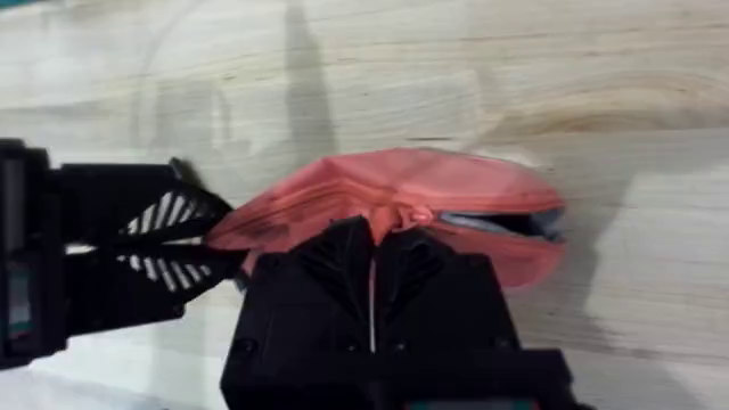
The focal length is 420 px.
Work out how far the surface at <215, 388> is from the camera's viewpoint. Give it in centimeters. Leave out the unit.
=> 35.7
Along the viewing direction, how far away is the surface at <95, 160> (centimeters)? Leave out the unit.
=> 39.6
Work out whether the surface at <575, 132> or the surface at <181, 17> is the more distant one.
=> surface at <181, 17>
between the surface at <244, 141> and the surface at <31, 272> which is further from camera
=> surface at <244, 141>
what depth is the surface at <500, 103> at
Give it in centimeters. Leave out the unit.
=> 27.3
